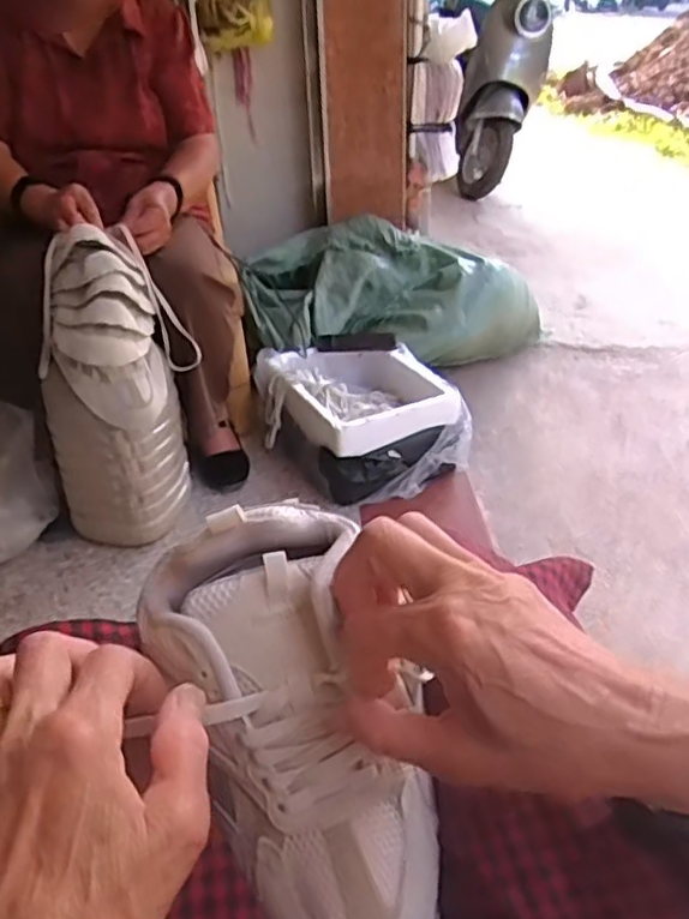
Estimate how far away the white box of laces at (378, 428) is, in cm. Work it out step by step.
Edges: (284, 405), (461, 400)
Physical size ≈ 34.4 cm
Size in the image = √((461 − 284)² + (405 − 400)²) = 177 px
Focal length ≈ 730 px
Depth = focal length × physical size / size in the image = 730 × 34.4 / 177 = 141.9 cm
